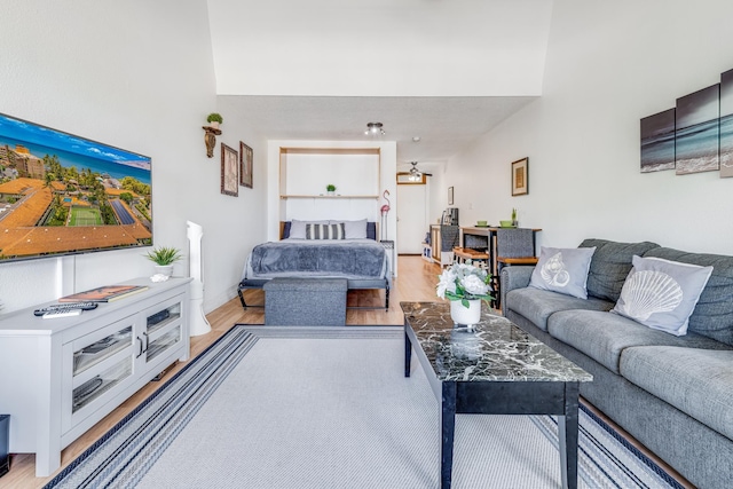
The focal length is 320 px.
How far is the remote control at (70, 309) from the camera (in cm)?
156.2
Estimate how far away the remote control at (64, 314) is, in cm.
147.9
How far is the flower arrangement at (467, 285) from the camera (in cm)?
162.5
